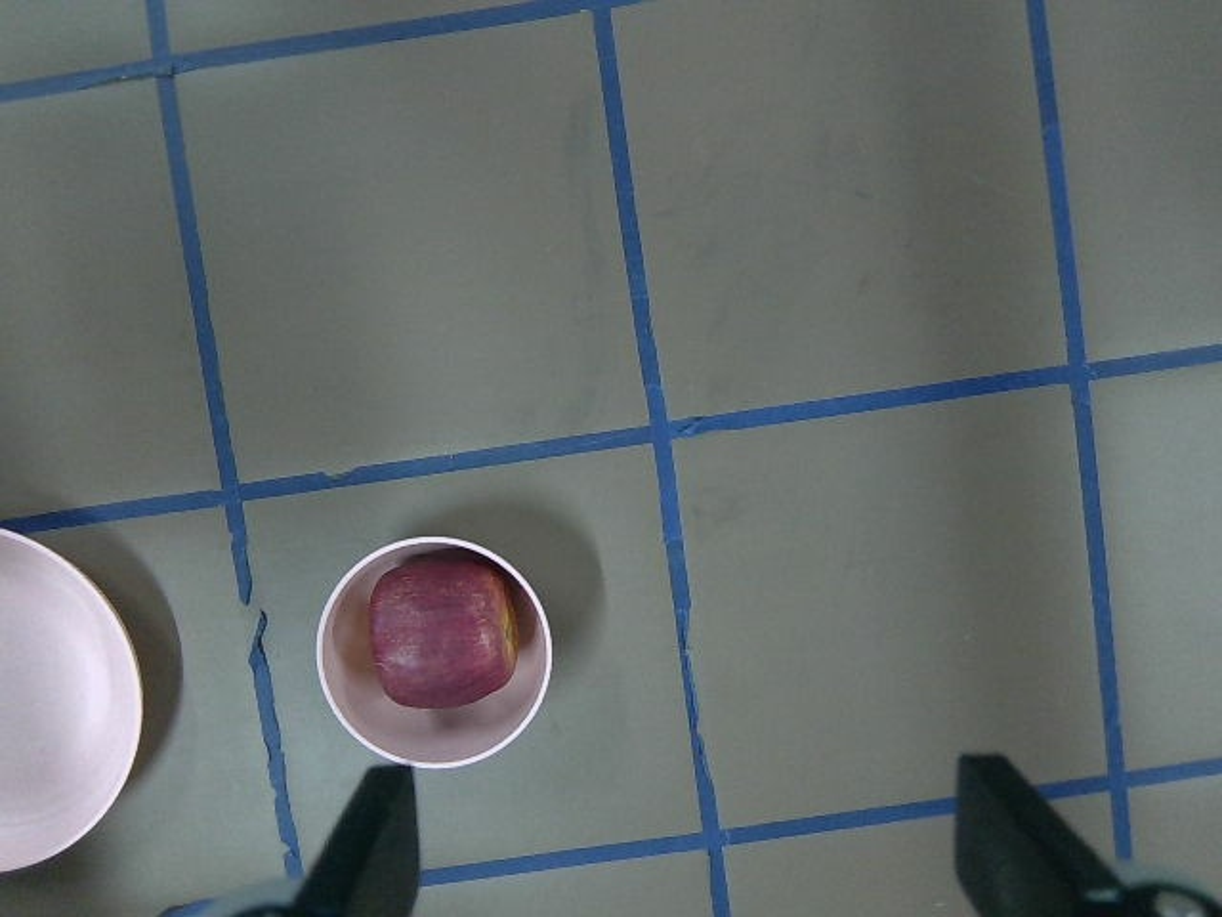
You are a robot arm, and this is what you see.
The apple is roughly 0.075 m across.
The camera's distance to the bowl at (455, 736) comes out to 0.487 m.
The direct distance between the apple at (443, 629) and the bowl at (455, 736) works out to 0.071 m.
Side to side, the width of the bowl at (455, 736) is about 0.126 m.
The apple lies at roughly 0.458 m from the camera.
